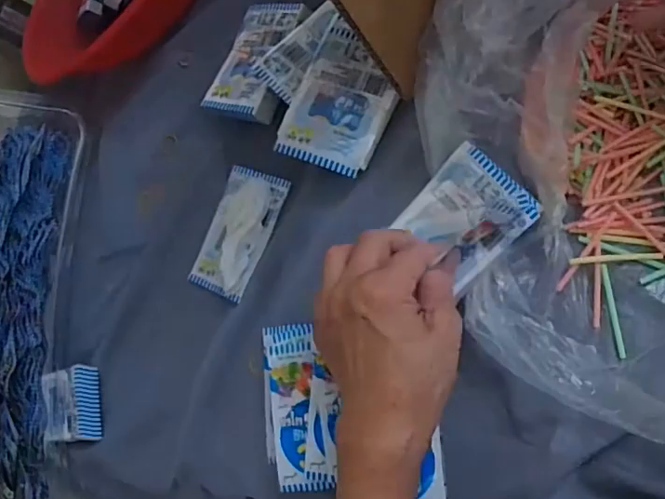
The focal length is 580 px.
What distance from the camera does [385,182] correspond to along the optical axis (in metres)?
0.428

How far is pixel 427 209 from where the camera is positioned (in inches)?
15.26

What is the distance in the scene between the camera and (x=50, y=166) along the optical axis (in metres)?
0.583

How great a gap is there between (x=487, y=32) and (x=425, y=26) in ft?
0.178

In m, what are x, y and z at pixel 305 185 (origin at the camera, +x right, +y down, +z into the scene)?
(-0.023, -0.050, 0.458)

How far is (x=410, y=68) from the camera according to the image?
15.27 inches

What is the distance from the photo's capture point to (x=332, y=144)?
0.421 meters

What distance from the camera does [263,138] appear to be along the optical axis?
49.4 centimetres

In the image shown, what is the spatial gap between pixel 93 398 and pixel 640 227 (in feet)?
1.660

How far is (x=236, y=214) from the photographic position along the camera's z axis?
1.591 feet

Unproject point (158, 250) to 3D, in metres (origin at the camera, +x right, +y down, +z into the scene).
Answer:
(-0.164, -0.006, 0.521)

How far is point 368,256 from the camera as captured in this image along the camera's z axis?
1.091ft

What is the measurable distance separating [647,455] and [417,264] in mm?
184

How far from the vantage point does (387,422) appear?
288mm

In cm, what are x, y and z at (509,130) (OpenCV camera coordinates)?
(11.5, -8.4, 37.4)

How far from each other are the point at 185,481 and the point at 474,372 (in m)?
0.279
